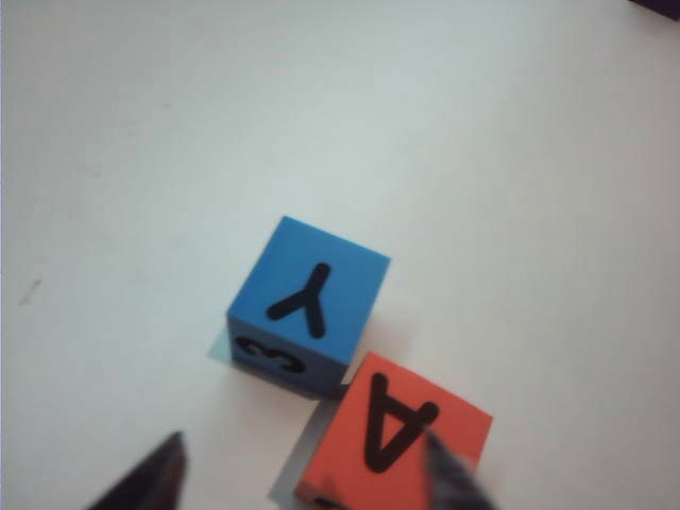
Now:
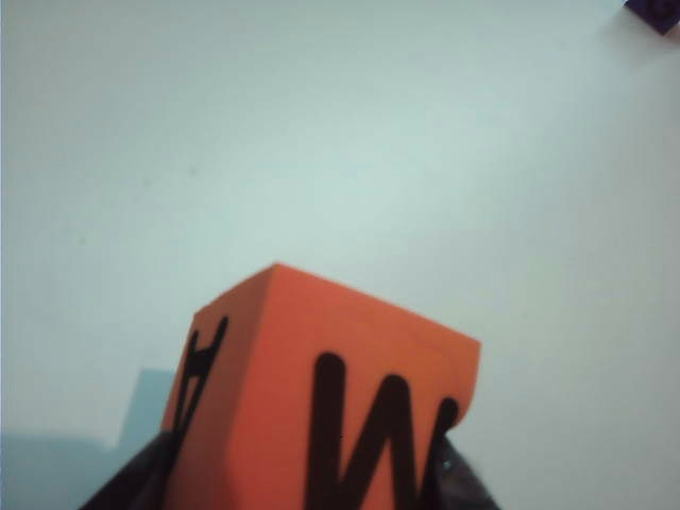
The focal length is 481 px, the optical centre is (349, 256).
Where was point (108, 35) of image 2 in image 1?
[70, 23]
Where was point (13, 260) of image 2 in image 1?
[53, 197]
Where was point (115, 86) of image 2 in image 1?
[88, 59]
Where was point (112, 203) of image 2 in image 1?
[115, 142]
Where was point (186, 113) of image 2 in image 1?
[151, 65]
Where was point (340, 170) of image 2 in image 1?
[291, 80]
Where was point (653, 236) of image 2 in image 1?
[572, 72]
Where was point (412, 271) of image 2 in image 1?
[371, 141]
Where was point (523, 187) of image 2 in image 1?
[450, 59]
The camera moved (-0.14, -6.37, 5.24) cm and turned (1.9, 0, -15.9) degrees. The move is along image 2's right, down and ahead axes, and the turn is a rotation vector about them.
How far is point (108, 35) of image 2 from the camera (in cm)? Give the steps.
Match in image 1: (70, 23)
Lens distortion: small
Corrected for the turn = (70, 23) rotated by (-1.9, 0, 15.9) degrees = (146, -24)
Shift in y = -24 - 35 = -59 px
Pixels from centre = -24 - 256 = -280 px
Depth = (focal length × move down - pixels from centre × move ahead) / shift = (481 × (-6.37) - (-280) × 5.24) / (-59) = (-3063.97 - (-1467.2)) / (-59) = -1596.77 / (-59) = 27.1 cm
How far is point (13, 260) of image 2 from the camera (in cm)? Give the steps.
Match in image 1: (53, 197)
Lens distortion: small
Corrected for the turn = (53, 197) rotated by (-1.9, 0, 15.9) degrees = (80, 135)
Shift in y = 135 - 260 = -125 px
Pixels from centre = 135 - 256 = -121 px
Depth = (focal length × move down - pixels from centre × move ahead) / shift = (481 × (-6.37) - (-121) × 5.24) / (-125) = (-3063.97 - (-634.04)) / (-125) = -2429.93 / (-125) = 19.4 cm
